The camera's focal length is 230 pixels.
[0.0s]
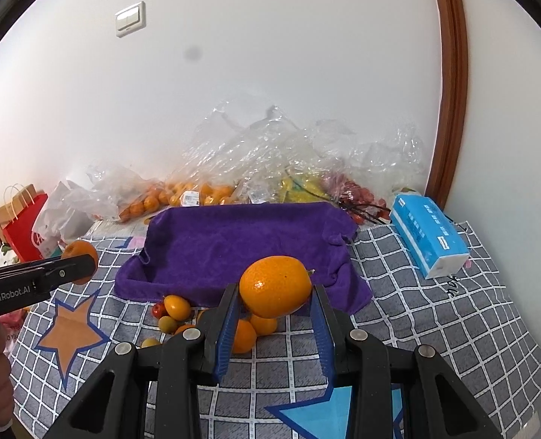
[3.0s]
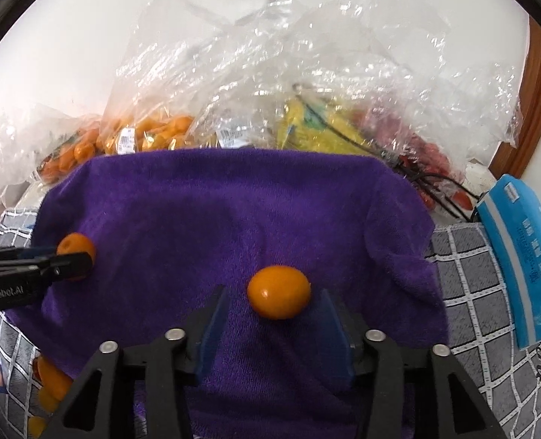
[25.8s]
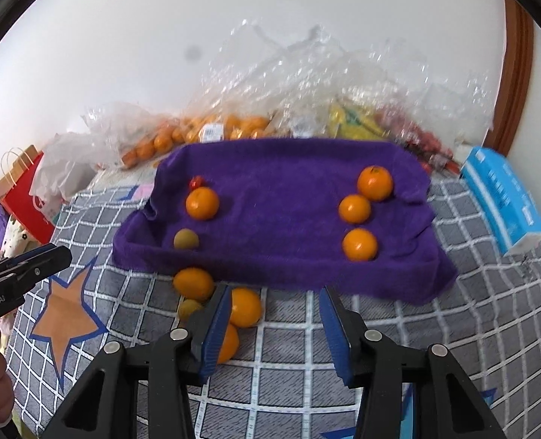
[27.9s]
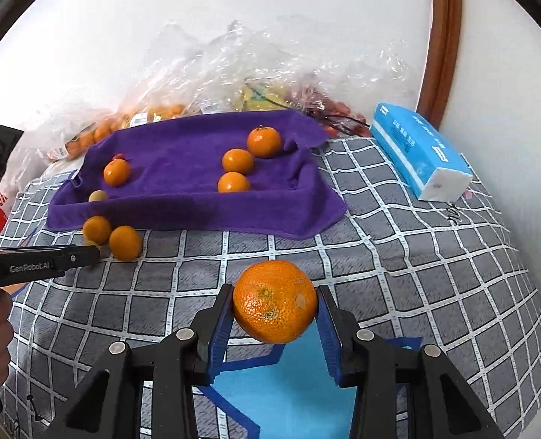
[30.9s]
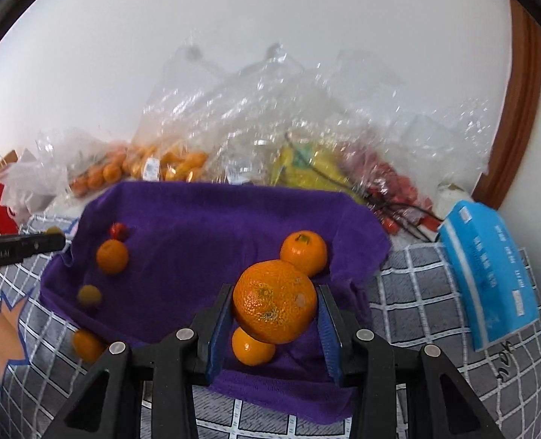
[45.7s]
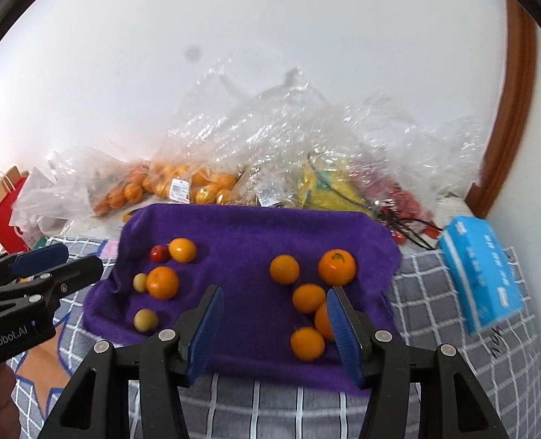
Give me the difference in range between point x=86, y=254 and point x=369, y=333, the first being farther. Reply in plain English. How much farther point x=86, y=254 is than point x=369, y=333 from the camera: 23.5 cm.
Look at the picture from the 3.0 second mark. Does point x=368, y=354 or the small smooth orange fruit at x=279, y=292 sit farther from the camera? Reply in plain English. Between the small smooth orange fruit at x=279, y=292 and point x=368, y=354, the one that lies farther from the camera is the small smooth orange fruit at x=279, y=292.
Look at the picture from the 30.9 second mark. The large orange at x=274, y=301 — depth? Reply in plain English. The range from the camera to the large orange at x=274, y=301 is 9.6 cm.
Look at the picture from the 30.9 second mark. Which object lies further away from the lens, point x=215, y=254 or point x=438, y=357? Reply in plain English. Ranking point x=215, y=254 and point x=438, y=357 by depth, the farther comes out as point x=215, y=254.
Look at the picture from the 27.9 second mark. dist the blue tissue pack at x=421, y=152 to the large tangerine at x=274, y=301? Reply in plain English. Measured in 3D, the distance from the blue tissue pack at x=421, y=152 to the large tangerine at x=274, y=301 is 24.3 cm.
